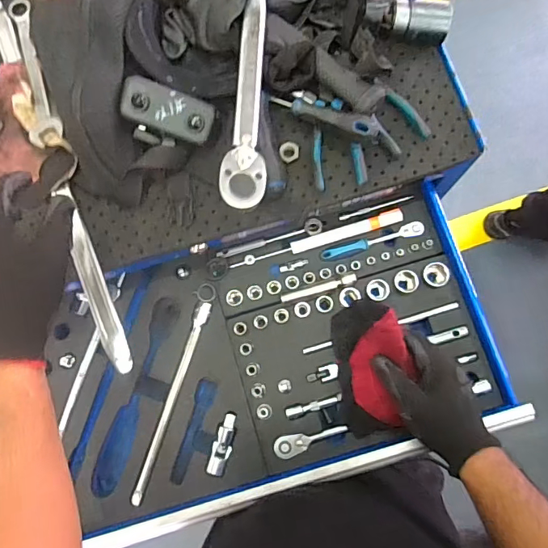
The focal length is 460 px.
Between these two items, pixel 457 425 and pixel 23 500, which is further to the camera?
pixel 457 425

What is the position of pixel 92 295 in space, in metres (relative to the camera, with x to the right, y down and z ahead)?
(-0.193, 0.023, 0.486)

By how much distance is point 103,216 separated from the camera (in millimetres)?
512

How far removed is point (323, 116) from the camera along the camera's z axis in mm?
475

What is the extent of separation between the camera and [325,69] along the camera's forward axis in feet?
1.65

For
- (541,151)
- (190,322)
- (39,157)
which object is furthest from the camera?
(541,151)

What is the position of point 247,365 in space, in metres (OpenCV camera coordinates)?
(-0.032, 0.110, 0.550)

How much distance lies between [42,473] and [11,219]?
0.20 meters

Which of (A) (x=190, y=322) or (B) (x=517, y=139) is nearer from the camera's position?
(A) (x=190, y=322)

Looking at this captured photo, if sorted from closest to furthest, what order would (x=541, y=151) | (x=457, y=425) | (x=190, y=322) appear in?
(x=457, y=425) < (x=190, y=322) < (x=541, y=151)

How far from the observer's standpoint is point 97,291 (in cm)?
48.9

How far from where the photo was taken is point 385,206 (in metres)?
0.57

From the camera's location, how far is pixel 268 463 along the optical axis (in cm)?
53.2

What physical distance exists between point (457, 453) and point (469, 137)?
0.33 meters

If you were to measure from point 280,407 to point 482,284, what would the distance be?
116.0cm

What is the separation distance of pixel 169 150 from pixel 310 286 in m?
0.23

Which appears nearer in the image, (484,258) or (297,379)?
(297,379)

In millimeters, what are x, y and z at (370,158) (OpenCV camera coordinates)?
(107, -128, 509)

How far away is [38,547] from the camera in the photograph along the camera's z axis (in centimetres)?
33.6

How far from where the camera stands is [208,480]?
1.744 ft

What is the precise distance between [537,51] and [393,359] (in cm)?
146.5

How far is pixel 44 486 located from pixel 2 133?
397 mm

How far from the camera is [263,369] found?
55.0 cm
